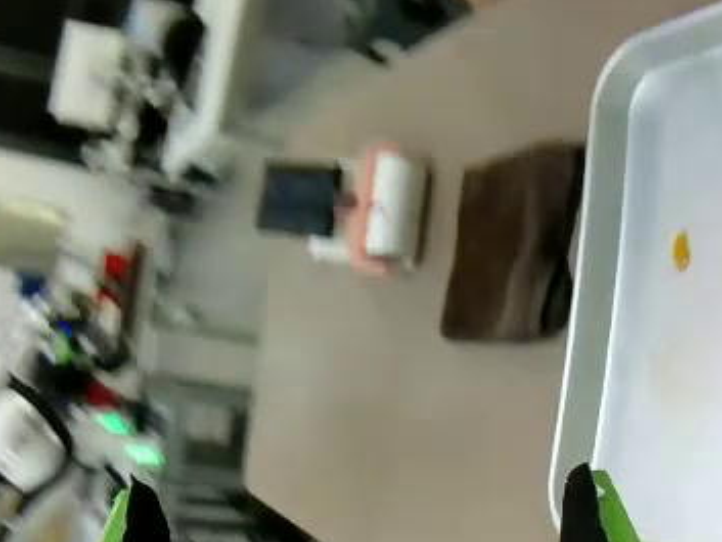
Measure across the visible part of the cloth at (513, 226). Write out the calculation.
True size: about 16.4 cm
Endpoints: (502, 341), (521, 150)
Size in pixels = sqrt((521 - 502)^2 + (341 - 150)^2) = 192 px
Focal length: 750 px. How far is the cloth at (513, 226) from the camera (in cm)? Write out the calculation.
Distance = focal length * true size / size in pixels = 750 * 16.4 / 192 = 64.1 cm
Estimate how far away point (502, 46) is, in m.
0.703
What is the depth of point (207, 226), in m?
5.068
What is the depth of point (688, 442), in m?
0.422
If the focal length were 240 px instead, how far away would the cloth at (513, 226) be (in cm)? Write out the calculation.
Distance = focal length * true size / size in pixels = 240 * 16.4 / 192 = 20.5 cm
